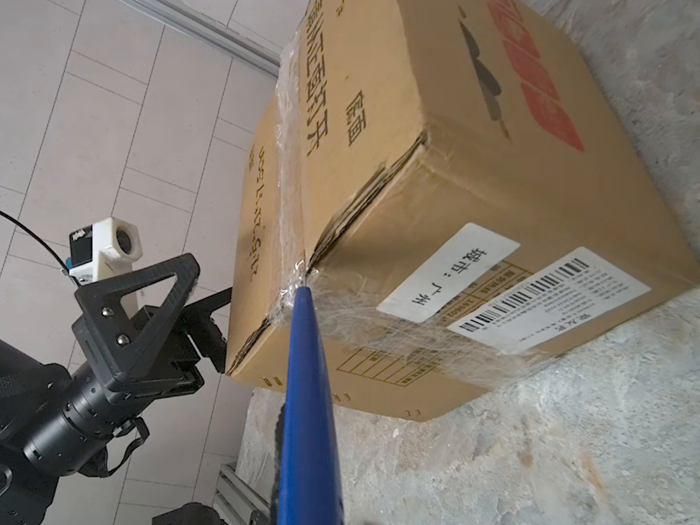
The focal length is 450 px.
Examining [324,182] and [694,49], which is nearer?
[324,182]

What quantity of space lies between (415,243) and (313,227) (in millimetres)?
47

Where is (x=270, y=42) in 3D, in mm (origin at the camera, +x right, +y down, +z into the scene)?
(-162, -394, 901)

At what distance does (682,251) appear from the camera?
9.75 inches

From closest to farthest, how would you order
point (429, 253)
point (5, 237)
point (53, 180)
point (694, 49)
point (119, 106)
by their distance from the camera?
point (429, 253) < point (694, 49) < point (5, 237) < point (53, 180) < point (119, 106)

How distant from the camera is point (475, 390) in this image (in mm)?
330

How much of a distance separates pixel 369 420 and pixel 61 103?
0.725m

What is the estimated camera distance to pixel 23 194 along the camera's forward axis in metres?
0.704

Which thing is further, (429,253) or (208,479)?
(208,479)

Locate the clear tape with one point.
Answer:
(379,320)

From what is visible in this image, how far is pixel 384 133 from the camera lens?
7.27 inches

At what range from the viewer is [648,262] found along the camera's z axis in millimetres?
227

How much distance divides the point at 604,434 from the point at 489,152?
0.176 metres

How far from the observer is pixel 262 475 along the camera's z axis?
623 mm

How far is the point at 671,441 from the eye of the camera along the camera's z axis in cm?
23.4

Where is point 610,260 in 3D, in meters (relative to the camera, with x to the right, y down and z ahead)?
(0.118, 0.001, 0.221)

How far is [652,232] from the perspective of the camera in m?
0.237

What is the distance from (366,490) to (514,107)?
34.0 centimetres
